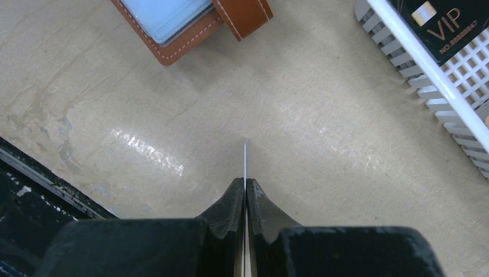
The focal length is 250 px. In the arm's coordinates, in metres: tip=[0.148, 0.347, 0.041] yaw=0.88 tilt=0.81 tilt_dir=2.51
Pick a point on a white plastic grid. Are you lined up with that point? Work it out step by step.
White plastic grid: at (415, 52)
Spot straight below the gripper: (249, 178)
Error right in the picture ≈ 0.090 m
Error up in the picture ≈ 0.073 m
Picture right, in the arm's axes = (cos(yaw), sin(yaw)) = (cos(0.88), sin(0.88)) = (0.637, 0.771)
Picture up, in the arm's axes = (-sin(yaw), cos(yaw)) = (-0.771, 0.637)
Move = error right × picture right + error up × picture up = 0.090 × (0.637, 0.771) + 0.073 × (-0.771, 0.637) = (0.001, 0.116) m
Target = tip + move = (0.148, 0.347) + (0.001, 0.116) = (0.149, 0.463) m
Length of the move = √(0.001² + 0.116²) = 0.116 m
Lined up (within 0.02 m)? 0.116 ≥ 0.02, so no
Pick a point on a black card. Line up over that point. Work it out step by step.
Black card: at (444, 26)
Spot straight below the gripper: (249, 178)
Error right in the picture ≈ 0.108 m
Error up in the picture ≈ 0.088 m
Picture right, in the arm's axes = (cos(yaw), sin(yaw)) = (cos(0.88), sin(0.88)) = (0.637, 0.771)
Picture up, in the arm's axes = (-sin(yaw), cos(yaw)) = (-0.771, 0.637)
Move = error right × picture right + error up × picture up = 0.108 × (0.637, 0.771) + 0.088 × (-0.771, 0.637) = (0.001, 0.139) m
Target = tip + move = (0.148, 0.347) + (0.001, 0.139) = (0.149, 0.486) m
Length of the move = √(0.001² + 0.139²) = 0.139 m
Lined up already (within 0.02 m)? 0.139 ≥ 0.02, so no
